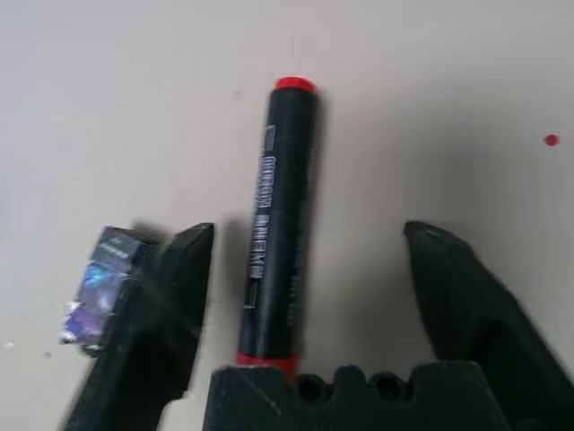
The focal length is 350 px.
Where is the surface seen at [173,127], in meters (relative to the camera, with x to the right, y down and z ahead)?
(-0.043, -0.035, 0.140)

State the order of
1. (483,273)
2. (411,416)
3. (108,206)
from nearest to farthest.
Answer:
(411,416) → (483,273) → (108,206)

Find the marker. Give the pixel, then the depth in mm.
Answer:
[279, 224], 113 mm

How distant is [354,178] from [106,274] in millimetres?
90

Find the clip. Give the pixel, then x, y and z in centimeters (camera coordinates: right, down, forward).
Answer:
(100, 283), at (-6.0, 2.3, 11.6)

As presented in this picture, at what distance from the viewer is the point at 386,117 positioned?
12.7cm

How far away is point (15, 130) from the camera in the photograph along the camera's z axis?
153mm

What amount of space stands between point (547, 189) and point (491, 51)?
0.053 meters

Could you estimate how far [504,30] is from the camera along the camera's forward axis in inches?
4.93

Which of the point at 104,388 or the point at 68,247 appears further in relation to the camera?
the point at 68,247

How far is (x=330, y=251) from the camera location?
0.399 feet

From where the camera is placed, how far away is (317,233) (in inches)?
4.86

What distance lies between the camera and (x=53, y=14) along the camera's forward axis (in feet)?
0.525

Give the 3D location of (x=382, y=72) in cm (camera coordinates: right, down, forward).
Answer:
(3.7, -5.3, 13.0)

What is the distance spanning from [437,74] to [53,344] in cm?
17.4

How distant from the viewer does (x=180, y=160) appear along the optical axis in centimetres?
13.7

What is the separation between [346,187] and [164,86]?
8.5cm

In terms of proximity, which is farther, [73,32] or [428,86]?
[73,32]

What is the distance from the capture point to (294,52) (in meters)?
0.137
